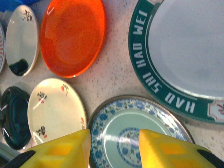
Which way, and how far, should the hand shift sideways to be centered on the blue-patterned plate at pixel (133, 119)? [cm] 2.7 to the right
Along the gripper's pointing direction, would the blue-patterned plate at pixel (133, 119) lie beyond a 4 centimeters advance? yes
